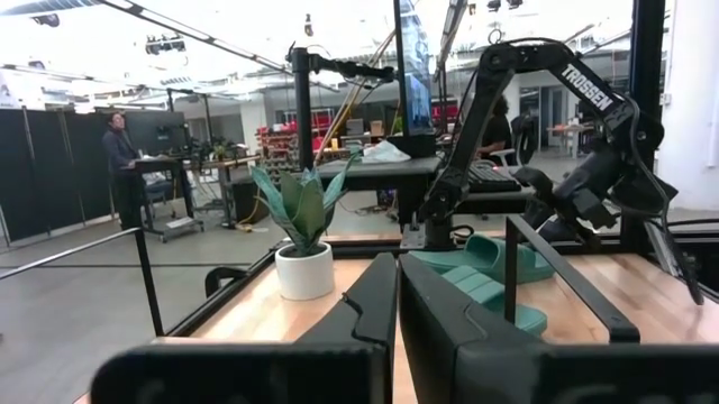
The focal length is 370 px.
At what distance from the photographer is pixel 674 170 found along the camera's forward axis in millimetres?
3457

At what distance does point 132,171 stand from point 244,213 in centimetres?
138.1

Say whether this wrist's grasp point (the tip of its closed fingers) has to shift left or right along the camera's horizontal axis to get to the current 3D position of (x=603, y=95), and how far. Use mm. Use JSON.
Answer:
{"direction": "right", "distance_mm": 379}

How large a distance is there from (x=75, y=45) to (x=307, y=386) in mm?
6191

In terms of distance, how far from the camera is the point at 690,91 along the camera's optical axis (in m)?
3.254

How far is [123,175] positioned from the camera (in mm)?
4290

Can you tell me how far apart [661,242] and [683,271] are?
73 mm

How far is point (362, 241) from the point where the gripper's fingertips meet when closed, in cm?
75.8

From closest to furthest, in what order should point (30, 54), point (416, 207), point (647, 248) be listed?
point (647, 248) → point (416, 207) → point (30, 54)

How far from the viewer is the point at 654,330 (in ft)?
1.500

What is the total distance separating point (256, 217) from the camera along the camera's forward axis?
4.596 m

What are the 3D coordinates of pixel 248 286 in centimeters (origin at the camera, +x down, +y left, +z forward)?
(15.6, 21.9, 69.7)

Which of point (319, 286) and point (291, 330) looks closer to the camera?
point (291, 330)

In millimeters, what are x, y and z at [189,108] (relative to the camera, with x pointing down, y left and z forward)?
(-1364, 2425, 5058)

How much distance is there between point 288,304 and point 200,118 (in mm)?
5127

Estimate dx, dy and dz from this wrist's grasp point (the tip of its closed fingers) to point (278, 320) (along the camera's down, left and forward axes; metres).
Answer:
(0.160, 0.142, 0.457)

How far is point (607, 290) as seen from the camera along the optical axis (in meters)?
0.569

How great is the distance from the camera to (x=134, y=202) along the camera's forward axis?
4.391m

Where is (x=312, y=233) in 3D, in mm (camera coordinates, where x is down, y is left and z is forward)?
(49, 87, 637)

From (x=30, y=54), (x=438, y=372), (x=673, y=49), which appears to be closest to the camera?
(x=438, y=372)

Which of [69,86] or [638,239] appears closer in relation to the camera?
[638,239]

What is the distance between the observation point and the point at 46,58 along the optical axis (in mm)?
4561

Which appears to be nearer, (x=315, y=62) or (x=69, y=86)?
(x=315, y=62)

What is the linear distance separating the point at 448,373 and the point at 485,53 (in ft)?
2.181

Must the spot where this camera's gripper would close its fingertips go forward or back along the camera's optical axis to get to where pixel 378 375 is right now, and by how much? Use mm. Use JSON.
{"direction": "back", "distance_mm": 73}

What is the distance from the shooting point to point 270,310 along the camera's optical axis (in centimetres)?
60.1

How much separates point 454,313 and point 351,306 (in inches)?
0.78
